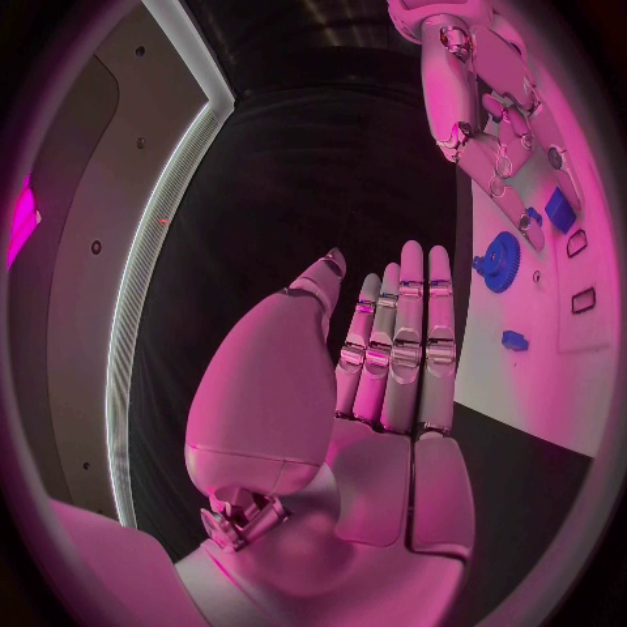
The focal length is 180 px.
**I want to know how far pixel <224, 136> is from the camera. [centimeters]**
100.1 cm

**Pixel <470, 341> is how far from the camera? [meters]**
0.185 m

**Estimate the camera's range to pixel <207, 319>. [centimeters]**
72.0 cm

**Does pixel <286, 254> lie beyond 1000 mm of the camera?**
no

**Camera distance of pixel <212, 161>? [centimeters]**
96.6 cm

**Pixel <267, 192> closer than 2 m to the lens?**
yes

